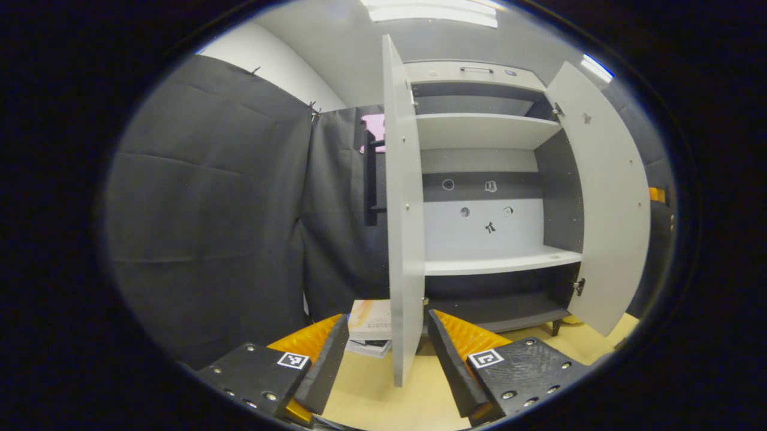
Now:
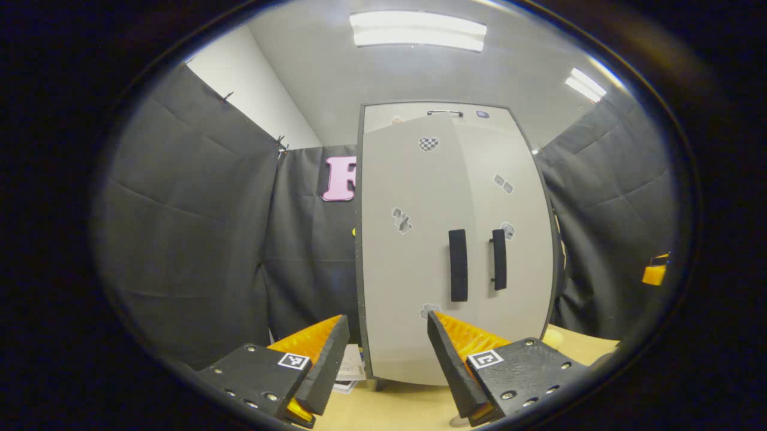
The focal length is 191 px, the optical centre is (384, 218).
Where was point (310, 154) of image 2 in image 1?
[343, 114]
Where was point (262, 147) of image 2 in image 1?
[295, 112]
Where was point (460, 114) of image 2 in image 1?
[490, 71]
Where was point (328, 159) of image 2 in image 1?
[363, 117]
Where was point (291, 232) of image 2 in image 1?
[329, 186]
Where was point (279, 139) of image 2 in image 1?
[311, 104]
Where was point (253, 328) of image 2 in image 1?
[286, 285]
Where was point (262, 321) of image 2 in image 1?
[297, 277]
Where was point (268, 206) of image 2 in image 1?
[305, 163]
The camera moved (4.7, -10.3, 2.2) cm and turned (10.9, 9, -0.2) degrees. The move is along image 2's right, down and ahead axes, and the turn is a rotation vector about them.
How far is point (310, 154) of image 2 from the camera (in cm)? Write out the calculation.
Same point in image 1: (343, 114)
Lens distortion: too large to triangulate
Depth ≈ 117.9 cm
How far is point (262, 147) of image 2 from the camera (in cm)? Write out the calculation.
Same point in image 1: (295, 112)
Lens distortion: too large to triangulate
Depth ≈ 97.4 cm
